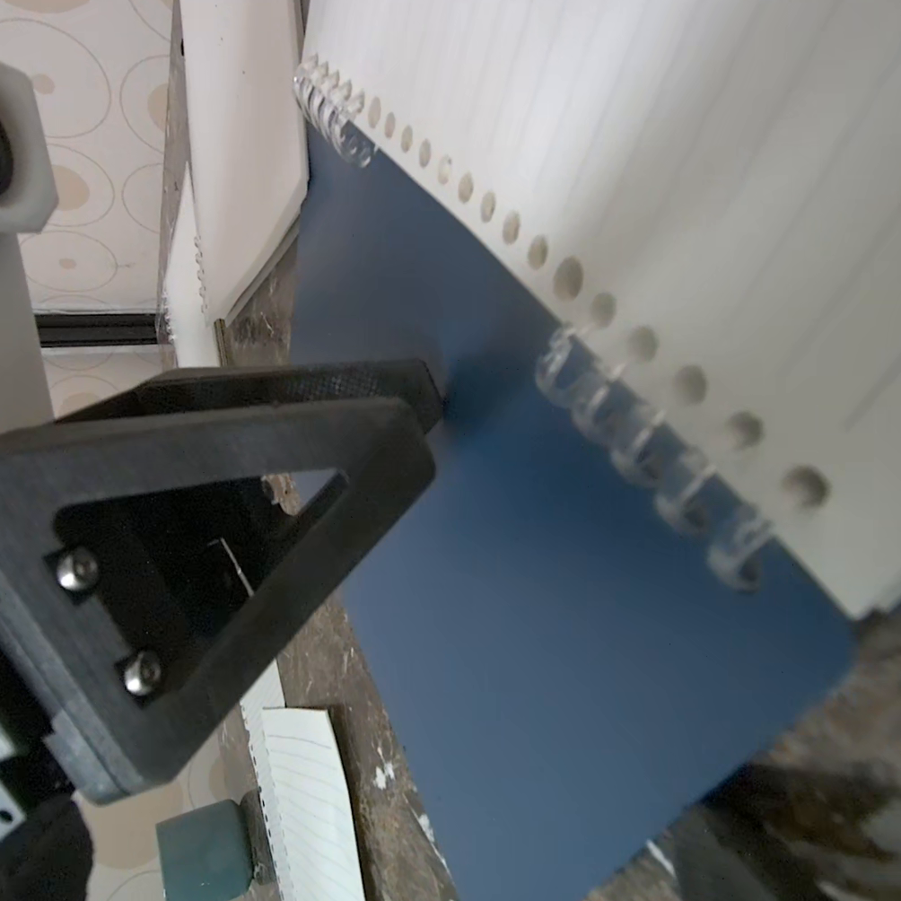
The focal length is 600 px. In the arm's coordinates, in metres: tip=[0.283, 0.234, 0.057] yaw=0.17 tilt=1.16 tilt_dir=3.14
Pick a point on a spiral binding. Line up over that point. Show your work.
Spiral binding: at (328, 100)
Going straight down, the gripper lands at: (600, 743)
Error right in the picture ≈ -0.126 m
Error up in the picture ≈ 0.124 m
Picture right, in the arm's axes = (cos(yaw), sin(yaw)) = (cos(0.17), sin(0.17)) = (0.986, 0.169)
Picture up, in the arm's axes = (-sin(yaw), cos(yaw)) = (-0.169, 0.986)
Move = error right · picture right + error up · picture up = -0.126 · (0.986, 0.169) + 0.124 · (-0.169, 0.986) = (-0.145, 0.101) m
Goal = tip + move = (0.283, 0.234) + (-0.145, 0.101) = (0.138, 0.335) m
Length of the move = √((-0.145)² + 0.101²) = 0.177 m
Lined up before moving (within 0.02 m)? 0.177 ≥ 0.02, so no
